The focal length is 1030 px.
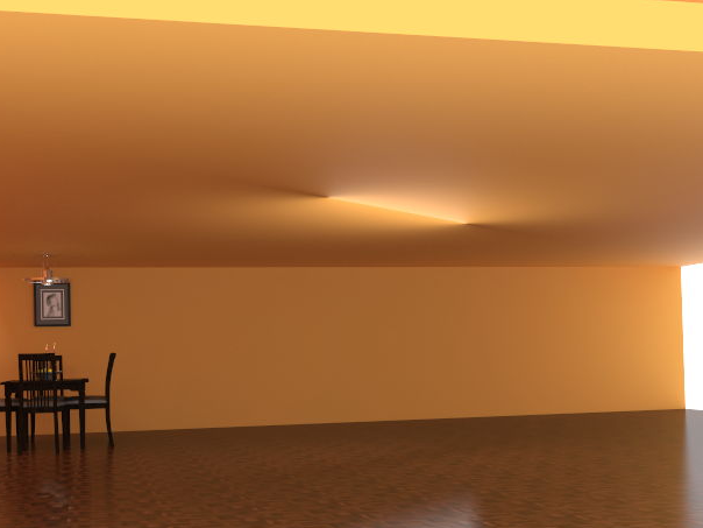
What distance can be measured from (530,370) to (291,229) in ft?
15.9

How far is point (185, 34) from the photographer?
10.8 ft

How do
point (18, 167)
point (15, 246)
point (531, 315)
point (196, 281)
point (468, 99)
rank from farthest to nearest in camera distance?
point (531, 315) → point (196, 281) → point (15, 246) → point (18, 167) → point (468, 99)

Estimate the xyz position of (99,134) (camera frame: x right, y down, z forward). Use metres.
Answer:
(-1.12, -0.57, 4.64)

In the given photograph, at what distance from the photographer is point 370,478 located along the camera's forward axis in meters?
5.91

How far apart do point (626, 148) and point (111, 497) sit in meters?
3.20

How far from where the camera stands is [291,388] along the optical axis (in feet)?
36.7

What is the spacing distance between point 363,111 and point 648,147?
1689 mm

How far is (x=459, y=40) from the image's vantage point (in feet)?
11.2

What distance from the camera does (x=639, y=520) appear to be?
4178 mm

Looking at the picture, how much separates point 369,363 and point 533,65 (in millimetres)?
7943

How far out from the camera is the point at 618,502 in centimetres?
468

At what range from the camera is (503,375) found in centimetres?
1181

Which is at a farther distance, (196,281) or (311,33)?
(196,281)

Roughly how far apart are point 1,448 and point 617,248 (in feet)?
19.8

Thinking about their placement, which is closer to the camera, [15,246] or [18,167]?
[18,167]

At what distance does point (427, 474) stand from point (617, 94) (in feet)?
8.96

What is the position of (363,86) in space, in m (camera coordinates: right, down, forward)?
(0.05, -0.66, 3.94)

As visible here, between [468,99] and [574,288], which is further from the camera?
[574,288]

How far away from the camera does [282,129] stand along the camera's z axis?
15.2ft

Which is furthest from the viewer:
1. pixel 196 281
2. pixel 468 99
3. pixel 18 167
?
pixel 196 281

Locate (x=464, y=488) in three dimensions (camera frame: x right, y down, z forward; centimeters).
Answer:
(59, 117, 532)

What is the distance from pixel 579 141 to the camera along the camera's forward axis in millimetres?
5032
